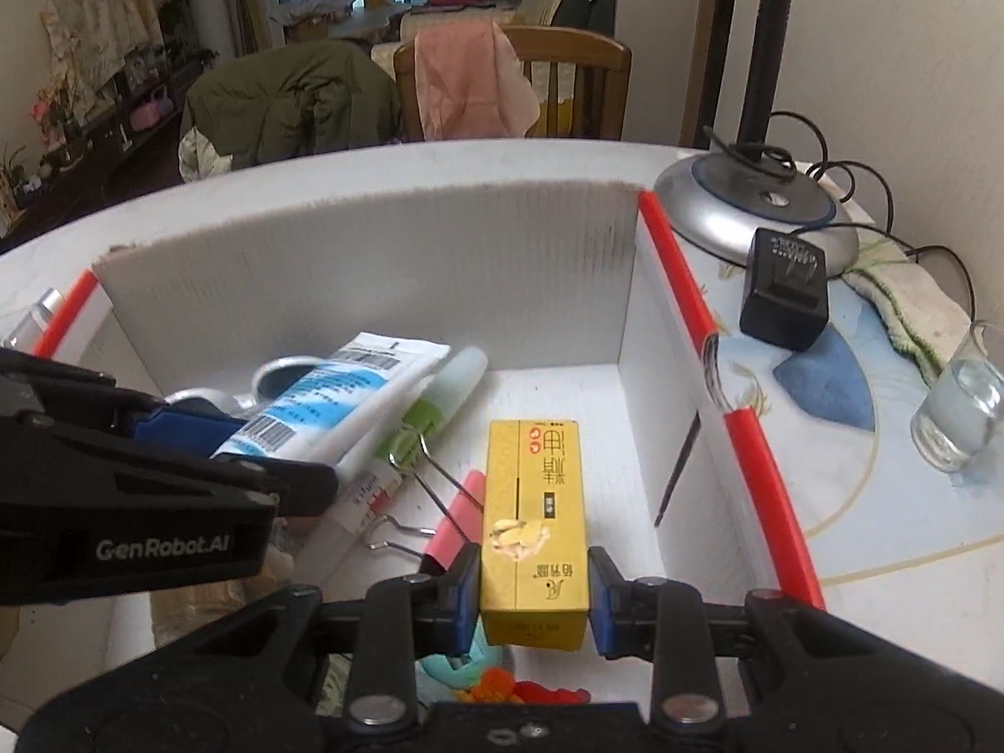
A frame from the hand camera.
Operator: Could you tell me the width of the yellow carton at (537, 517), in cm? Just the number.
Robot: 2.9
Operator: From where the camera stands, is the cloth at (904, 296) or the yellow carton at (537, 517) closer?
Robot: yellow carton
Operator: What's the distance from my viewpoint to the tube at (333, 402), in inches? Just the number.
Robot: 7.3
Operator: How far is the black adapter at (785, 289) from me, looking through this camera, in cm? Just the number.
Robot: 28.2
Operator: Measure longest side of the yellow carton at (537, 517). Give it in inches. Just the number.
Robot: 2.8
